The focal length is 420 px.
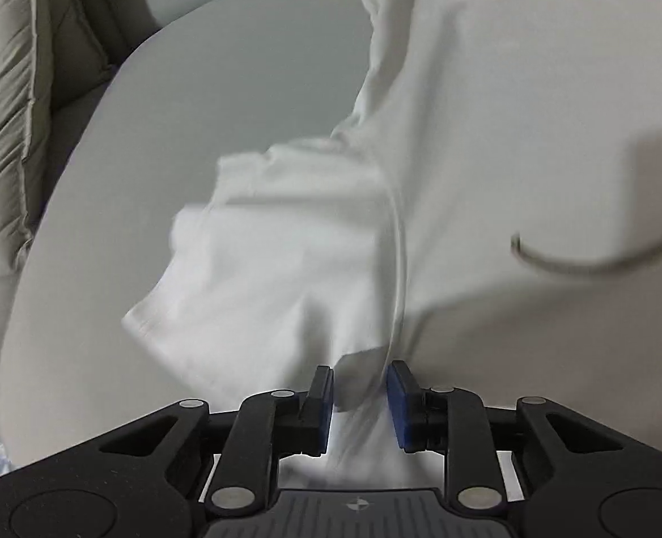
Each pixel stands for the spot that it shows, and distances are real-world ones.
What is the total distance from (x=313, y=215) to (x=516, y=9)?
202 mm

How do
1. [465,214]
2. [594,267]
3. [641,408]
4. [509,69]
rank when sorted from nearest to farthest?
[641,408] → [594,267] → [465,214] → [509,69]

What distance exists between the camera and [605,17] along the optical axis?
0.633ft

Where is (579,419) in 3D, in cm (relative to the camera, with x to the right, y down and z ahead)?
(5.6, 3.4, 7.9)

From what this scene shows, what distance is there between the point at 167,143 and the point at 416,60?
0.696 ft

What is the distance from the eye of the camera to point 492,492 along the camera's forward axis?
59 millimetres

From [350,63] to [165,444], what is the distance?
10.45 inches

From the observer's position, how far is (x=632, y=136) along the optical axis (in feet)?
0.520

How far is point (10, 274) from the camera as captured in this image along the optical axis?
16.77 inches

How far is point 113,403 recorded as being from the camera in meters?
0.234

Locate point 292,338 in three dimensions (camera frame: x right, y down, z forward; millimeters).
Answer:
(-17, 30, 178)

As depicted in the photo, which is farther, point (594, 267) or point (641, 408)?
point (594, 267)

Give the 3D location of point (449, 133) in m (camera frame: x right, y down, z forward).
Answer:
(0.061, -0.071, 0.206)

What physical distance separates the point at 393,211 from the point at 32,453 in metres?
0.344

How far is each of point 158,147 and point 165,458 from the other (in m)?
0.320

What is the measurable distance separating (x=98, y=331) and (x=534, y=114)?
31.1cm

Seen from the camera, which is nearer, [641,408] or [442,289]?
[641,408]

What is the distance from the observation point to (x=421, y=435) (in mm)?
98

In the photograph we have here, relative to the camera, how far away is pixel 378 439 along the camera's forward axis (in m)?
0.145

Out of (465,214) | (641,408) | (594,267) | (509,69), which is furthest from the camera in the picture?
(509,69)

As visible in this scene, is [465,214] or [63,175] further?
[63,175]

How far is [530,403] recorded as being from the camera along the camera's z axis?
0.090 m

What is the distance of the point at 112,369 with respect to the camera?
0.247 m
